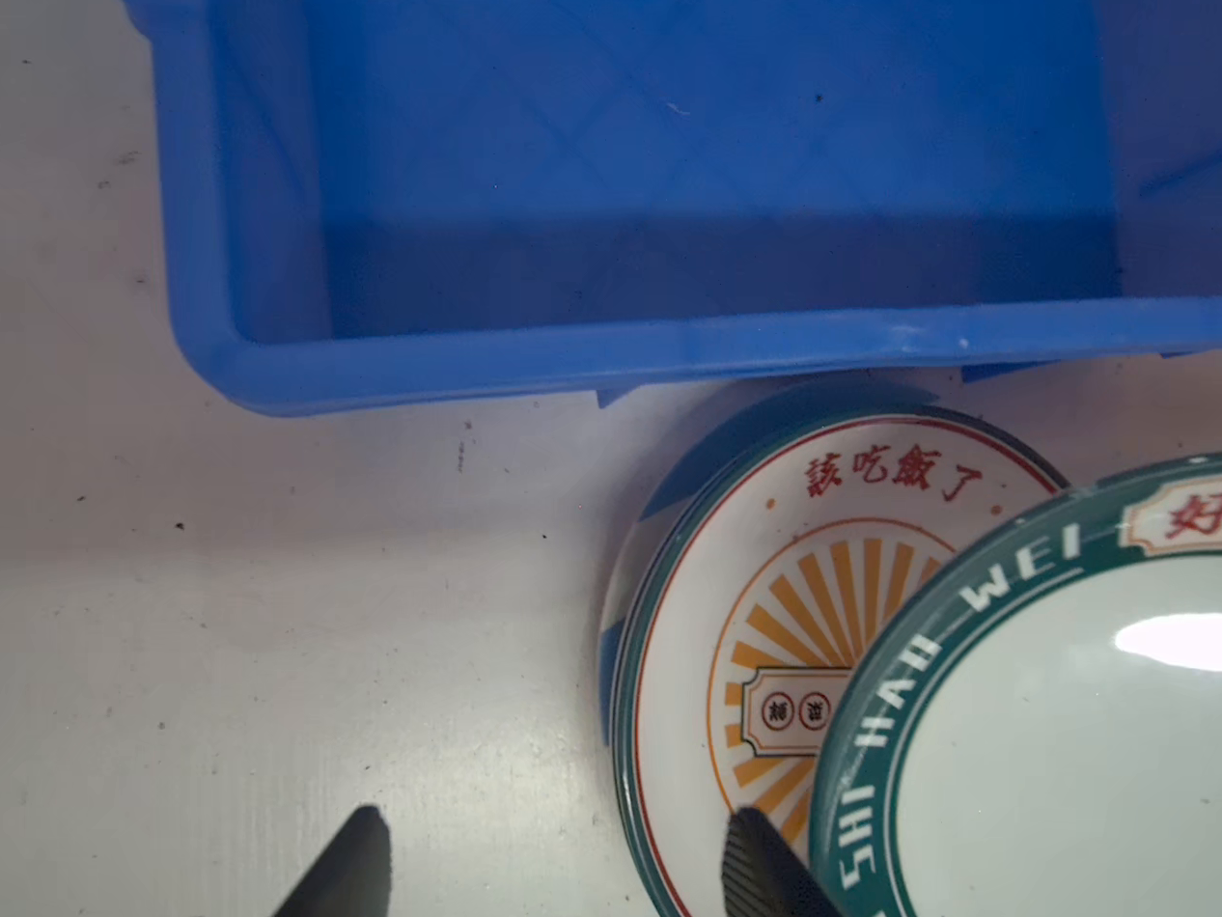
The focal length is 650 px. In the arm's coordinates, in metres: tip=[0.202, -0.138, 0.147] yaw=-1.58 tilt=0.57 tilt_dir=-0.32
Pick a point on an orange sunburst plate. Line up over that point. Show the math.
Orange sunburst plate: at (779, 633)
Spot straight below the gripper: (472, 665)
Gap right in the picture ≈ 0.107 m
Gap up in the picture ≈ 0.010 m
Picture right, in the arm's axes = (cos(yaw), sin(yaw)) = (cos(-1.58), sin(-1.58)) = (-0.009, -1.000)
Picture up, in the arm's axes = (-sin(yaw), cos(yaw)) = (1.000, -0.009)
Move = gap right * picture right + gap up * picture up = 0.107 * (-0.009, -1.000) + 0.010 * (1.000, -0.009) = (0.009, -0.107) m
New position = tip + move = (0.202, -0.138) + (0.009, -0.107) = (0.211, -0.245) m
Distance to move = sqrt(0.009^2 + (-0.107)^2) = 0.107 m
Lined up to begin with (within 0.02 m)? 0.107 >= 0.02, so no
